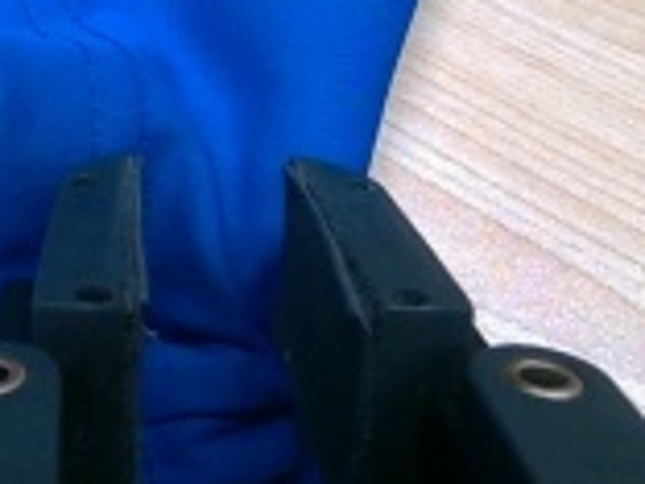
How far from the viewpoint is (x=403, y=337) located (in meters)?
0.074

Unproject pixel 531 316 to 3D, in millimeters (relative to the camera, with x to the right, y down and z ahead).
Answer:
(27, 10, 130)

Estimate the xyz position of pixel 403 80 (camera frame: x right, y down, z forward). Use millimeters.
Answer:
(11, -24, 134)

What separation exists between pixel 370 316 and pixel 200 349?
3.0 cm

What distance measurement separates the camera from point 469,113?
14.2 cm

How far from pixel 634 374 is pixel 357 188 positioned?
0.183 feet

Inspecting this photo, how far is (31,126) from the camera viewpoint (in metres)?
0.100

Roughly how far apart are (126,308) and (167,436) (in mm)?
27

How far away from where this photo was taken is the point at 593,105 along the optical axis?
14.9 centimetres

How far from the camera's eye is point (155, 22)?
0.419 feet

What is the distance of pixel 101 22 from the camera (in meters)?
0.123

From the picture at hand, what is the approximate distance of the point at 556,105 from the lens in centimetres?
14.7

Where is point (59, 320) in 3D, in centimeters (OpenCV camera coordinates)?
(-2.1, 0.6, 6.9)

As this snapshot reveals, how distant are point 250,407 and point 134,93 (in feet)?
0.138

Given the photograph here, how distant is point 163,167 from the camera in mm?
110

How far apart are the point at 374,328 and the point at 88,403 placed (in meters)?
0.023

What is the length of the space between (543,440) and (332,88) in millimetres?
65

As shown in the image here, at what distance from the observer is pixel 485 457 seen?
2.69 inches
